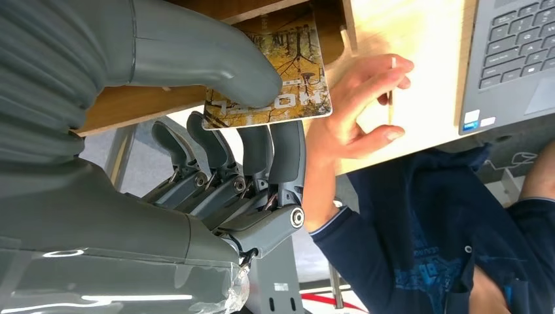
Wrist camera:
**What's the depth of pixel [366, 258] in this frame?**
Approximately 462 millimeters.

